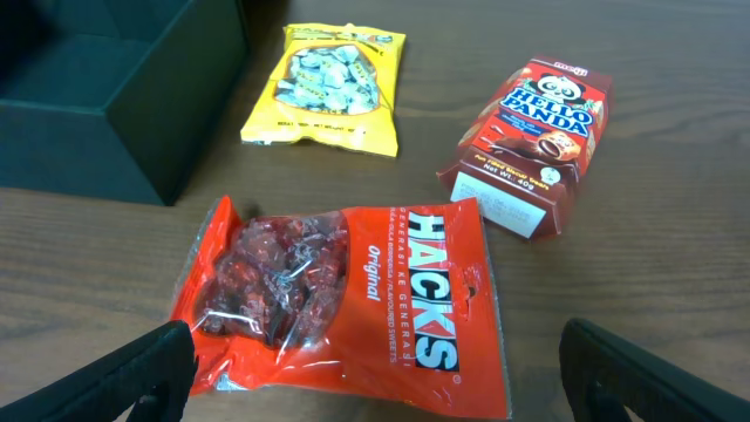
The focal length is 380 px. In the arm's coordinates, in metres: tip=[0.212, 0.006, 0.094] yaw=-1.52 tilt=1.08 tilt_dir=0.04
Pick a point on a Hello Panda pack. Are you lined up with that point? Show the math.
Hello Panda pack: pixel (530, 141)
Where the gripper would land if it went straight down: (366, 418)
Offset right in the picture ≈ 0.098 m
Offset up in the picture ≈ 0.145 m
Picture right, in the arm's axes = (cos(yaw), sin(yaw)) = (cos(-1.52), sin(-1.52)) = (0.051, -0.999)
Picture up, in the arm's axes = (-sin(yaw), cos(yaw)) = (0.999, 0.051)
Move = offset right · picture right + offset up · picture up = 0.098 · (0.051, -0.999) + 0.145 · (0.999, 0.051) = (0.150, -0.091) m
New position = tip + move = (0.212, 0.006) + (0.150, -0.091) = (0.362, -0.085) m
Length of the move = √(0.150² + (-0.091)²) = 0.175 m
Lined up (within 0.02 m)? 0.175 ≥ 0.02, so no
